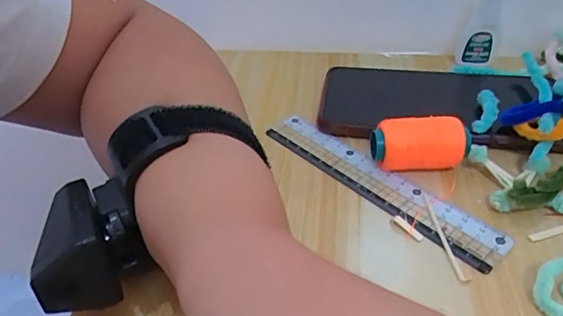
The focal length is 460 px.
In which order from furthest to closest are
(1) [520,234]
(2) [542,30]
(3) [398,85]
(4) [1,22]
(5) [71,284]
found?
(2) [542,30] → (3) [398,85] → (1) [520,234] → (4) [1,22] → (5) [71,284]

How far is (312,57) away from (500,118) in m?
0.156

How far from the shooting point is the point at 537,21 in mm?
444

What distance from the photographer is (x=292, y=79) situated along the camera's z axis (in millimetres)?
353

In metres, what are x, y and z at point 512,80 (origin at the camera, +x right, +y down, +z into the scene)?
(0.172, -0.058, 0.340)

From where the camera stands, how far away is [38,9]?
23.1 cm

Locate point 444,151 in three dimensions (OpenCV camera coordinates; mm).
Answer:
(91, -4, 254)

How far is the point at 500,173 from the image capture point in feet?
0.862

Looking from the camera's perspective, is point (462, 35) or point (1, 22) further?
point (462, 35)

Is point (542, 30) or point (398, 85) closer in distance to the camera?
point (398, 85)

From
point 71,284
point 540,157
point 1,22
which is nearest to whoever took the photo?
point 71,284

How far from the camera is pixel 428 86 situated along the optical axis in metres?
0.370

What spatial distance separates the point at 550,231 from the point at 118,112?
0.231 m

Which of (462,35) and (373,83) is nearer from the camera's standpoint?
(373,83)

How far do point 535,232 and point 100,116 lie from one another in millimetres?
236

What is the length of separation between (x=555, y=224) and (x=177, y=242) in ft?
0.664

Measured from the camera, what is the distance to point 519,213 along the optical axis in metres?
0.247

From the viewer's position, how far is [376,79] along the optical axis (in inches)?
14.56

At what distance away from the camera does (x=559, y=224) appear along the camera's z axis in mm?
241

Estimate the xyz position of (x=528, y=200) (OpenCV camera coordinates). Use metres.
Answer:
(0.130, 0.023, 0.240)

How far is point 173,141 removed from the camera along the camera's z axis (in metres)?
0.189

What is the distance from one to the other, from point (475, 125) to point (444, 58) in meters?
0.122

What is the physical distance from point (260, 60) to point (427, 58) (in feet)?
0.472
